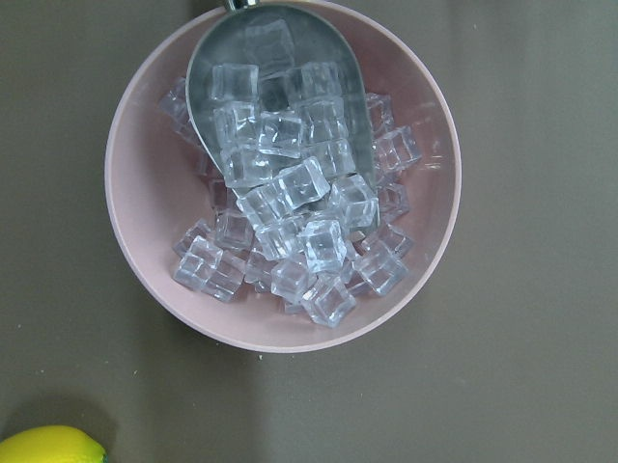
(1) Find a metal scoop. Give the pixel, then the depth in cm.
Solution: [333, 46], 24cm
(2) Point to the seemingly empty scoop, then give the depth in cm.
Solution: seemingly empty scoop not found
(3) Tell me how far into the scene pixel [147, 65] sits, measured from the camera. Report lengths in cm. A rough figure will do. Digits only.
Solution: 25
